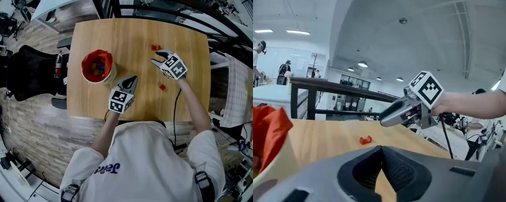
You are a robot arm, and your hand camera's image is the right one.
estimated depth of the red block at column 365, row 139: 15.1 inches
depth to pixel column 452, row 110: 6.6 inches
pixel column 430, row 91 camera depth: 6.5 inches
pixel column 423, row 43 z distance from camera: 99.2 inches
